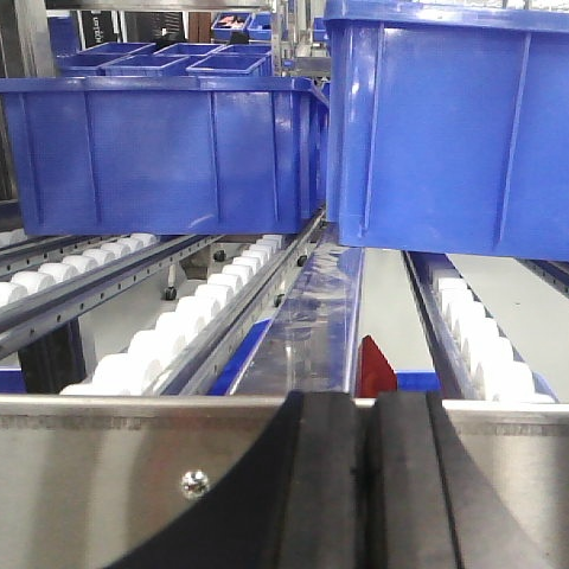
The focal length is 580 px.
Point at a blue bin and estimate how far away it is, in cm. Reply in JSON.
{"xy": [120, 154], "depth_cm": 65.1}
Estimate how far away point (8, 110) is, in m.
0.615
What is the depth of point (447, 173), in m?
0.435
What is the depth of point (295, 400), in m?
0.100
